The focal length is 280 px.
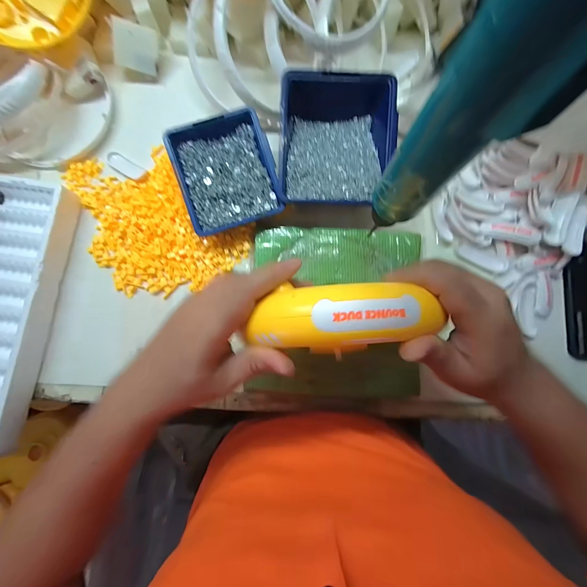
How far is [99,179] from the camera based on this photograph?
0.394 metres

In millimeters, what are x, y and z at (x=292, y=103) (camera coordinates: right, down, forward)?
(-2, -267, 380)

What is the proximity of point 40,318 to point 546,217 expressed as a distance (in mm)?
662

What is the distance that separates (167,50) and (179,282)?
14.27 inches

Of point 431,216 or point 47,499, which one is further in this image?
point 431,216

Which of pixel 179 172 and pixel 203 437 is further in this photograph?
pixel 203 437

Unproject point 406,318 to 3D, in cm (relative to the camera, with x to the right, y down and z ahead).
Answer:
(7.0, 1.5, 17.5)

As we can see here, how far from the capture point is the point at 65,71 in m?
0.380

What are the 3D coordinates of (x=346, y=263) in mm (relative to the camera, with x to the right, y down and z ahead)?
(71, -42, 375)

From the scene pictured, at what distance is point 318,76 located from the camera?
1.094 feet

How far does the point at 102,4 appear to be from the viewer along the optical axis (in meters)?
0.382

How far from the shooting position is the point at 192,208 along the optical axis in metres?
0.347

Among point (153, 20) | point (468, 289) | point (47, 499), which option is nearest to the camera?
point (468, 289)

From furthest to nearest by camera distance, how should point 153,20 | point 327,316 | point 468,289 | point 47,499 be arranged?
point 153,20 → point 47,499 → point 468,289 → point 327,316

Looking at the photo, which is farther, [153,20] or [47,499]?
[153,20]

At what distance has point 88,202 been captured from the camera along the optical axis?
385 mm

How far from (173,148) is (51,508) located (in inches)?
14.65

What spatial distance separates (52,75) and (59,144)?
0.287 feet

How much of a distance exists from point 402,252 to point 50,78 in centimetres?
54.1

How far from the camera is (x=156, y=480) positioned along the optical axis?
65.9 centimetres

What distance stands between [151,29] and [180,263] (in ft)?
1.096

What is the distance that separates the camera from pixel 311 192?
0.354 meters

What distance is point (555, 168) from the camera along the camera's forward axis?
35.0 centimetres
